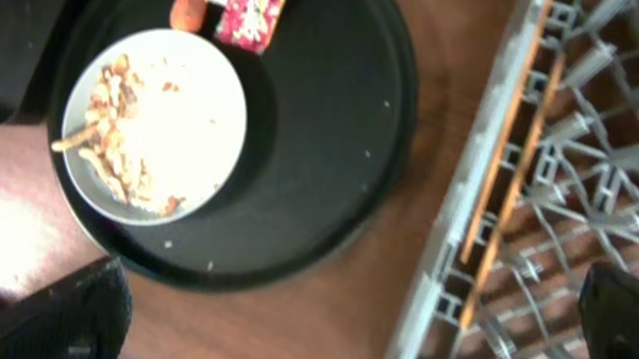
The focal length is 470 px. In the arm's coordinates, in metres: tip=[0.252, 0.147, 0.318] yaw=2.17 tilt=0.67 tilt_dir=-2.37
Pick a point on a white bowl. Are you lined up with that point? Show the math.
White bowl: at (212, 78)
Spot straight below the gripper: (400, 237)
Gap right in the picture ≈ -0.177 m
Gap up in the picture ≈ 0.146 m
Picture right, in the arm's axes = (cos(yaw), sin(yaw)) = (cos(2.17), sin(2.17)) = (-0.564, 0.826)
Picture up, in the arm's axes = (-sin(yaw), cos(yaw)) = (-0.826, -0.564)
Move = gap right * picture right + gap up * picture up = -0.177 * (-0.564, 0.826) + 0.146 * (-0.826, -0.564) = (-0.021, -0.229) m
Goal = tip + move = (0.252, 0.147) + (-0.021, -0.229) = (0.231, -0.082) m
Distance to move = sqrt((-0.021)^2 + (-0.229)^2) = 0.230 m
Lined up (within 0.02 m)? 0.230 >= 0.02, so no
